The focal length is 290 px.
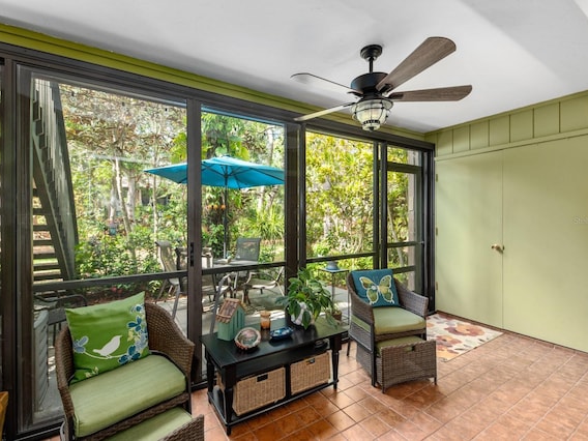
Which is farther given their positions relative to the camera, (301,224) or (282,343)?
(301,224)

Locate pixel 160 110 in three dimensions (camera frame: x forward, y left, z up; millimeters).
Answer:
(2391, 1124, 928)

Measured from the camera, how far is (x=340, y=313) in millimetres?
3408

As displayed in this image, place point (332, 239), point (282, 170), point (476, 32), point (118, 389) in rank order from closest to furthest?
point (118, 389) → point (476, 32) → point (282, 170) → point (332, 239)

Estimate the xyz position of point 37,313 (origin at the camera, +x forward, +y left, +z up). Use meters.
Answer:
(1.92, 1.77, -0.64)

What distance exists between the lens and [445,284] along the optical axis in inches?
172

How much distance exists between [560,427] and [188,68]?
12.5 ft

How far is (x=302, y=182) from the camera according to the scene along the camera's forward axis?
311 cm

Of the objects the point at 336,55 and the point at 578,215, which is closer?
the point at 336,55

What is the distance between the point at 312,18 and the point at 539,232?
135 inches

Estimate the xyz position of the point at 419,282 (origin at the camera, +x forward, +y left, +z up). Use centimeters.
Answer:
(451, -190, -94)

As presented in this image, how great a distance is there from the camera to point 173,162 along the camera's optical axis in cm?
243

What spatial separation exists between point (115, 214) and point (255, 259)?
1.28 m

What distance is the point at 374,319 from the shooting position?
255 cm

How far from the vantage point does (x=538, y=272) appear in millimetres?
3456

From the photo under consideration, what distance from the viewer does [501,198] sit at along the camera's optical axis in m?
3.76

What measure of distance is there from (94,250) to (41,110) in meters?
1.03

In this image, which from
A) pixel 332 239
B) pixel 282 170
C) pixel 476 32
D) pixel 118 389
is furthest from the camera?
pixel 332 239

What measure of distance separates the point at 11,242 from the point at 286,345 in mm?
1950

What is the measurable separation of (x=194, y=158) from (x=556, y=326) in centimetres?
420

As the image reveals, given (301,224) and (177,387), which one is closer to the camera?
(177,387)

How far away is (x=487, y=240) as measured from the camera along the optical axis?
3.91 metres

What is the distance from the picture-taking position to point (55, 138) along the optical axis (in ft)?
6.61
